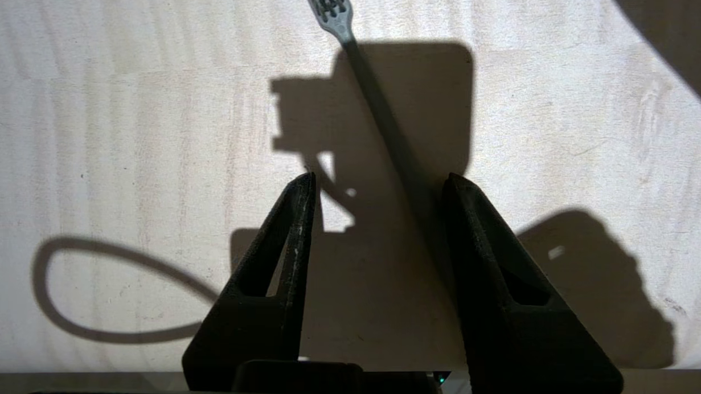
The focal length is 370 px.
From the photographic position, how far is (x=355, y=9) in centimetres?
11.5

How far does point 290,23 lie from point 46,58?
8.7 cm

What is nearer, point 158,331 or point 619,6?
point 619,6

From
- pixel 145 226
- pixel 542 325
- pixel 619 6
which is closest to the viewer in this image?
pixel 542 325

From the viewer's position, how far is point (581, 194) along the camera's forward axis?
12.3 centimetres

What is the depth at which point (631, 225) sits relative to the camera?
124 mm

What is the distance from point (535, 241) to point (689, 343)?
7.0 centimetres

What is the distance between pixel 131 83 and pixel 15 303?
0.110m

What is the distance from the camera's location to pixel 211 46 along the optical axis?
0.399ft

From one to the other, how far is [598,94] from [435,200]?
0.060 meters

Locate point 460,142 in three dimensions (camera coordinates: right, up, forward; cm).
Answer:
(3.6, 1.8, 12.3)

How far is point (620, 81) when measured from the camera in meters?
0.114

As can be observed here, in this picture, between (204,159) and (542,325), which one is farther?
(204,159)

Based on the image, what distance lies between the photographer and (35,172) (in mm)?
137

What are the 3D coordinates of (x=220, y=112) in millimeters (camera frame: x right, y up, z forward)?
(-44, 29, 126)

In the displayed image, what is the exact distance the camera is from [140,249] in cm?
14.2

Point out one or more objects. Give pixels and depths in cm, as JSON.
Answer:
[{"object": "toothbrush", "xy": [381, 109], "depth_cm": 12.2}, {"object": "counter", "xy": [125, 132], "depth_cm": 13.1}]

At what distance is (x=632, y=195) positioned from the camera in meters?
0.122
